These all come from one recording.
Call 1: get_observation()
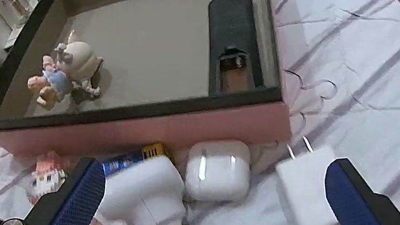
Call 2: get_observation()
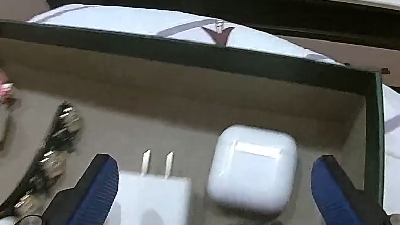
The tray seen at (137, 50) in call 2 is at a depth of six inches.
